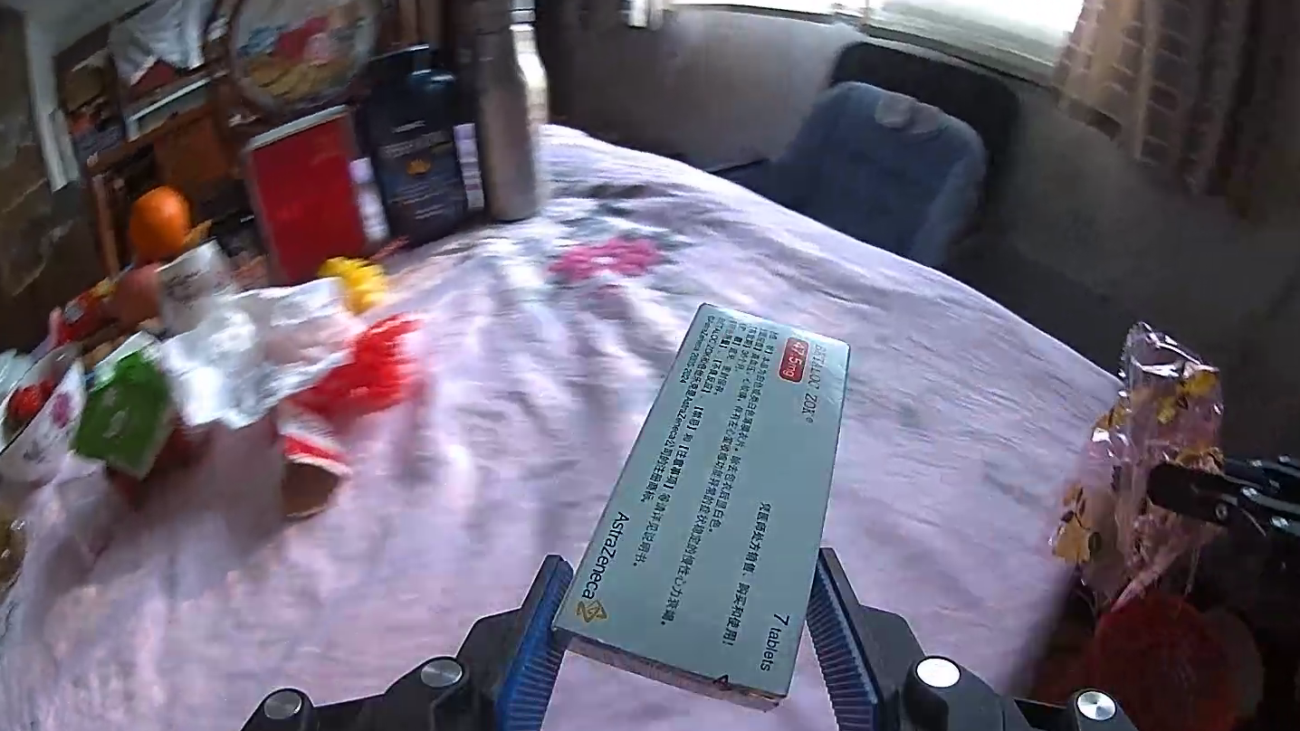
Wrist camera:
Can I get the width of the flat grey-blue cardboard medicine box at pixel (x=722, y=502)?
4.4 cm
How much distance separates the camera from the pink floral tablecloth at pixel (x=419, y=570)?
21.8 cm
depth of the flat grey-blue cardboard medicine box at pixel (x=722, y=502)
11.5 cm
